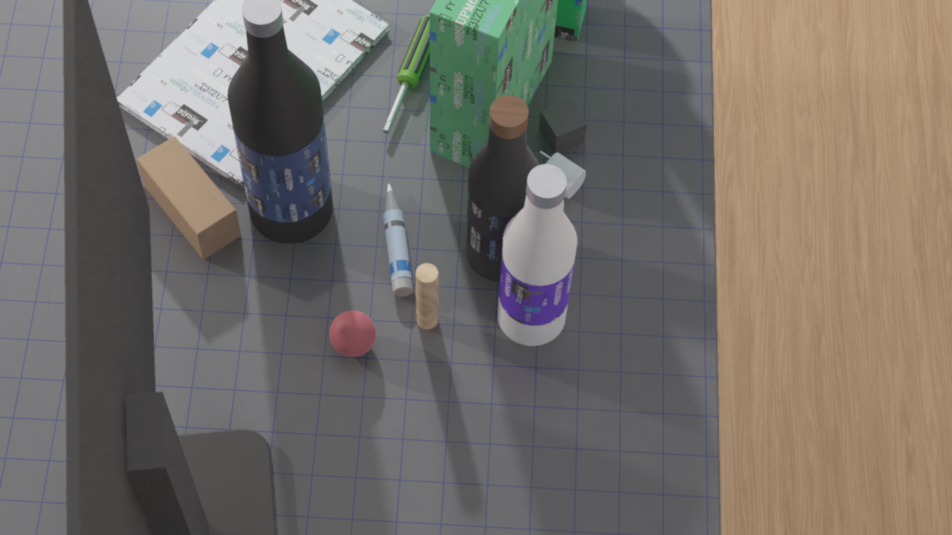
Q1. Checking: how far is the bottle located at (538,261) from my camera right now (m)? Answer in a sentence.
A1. It's roughly 1.37 m from the lens.

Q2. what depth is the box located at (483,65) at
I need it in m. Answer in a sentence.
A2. It's roughly 1.43 m from the lens.

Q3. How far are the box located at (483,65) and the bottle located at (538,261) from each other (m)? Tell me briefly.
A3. About 0.18 m, straight-line.

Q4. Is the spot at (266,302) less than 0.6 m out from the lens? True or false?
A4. False

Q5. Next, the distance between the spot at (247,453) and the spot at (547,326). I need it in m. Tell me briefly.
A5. About 0.28 m, straight-line.

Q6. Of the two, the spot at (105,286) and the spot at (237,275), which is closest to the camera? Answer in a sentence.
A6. The closer one is the spot at (105,286).

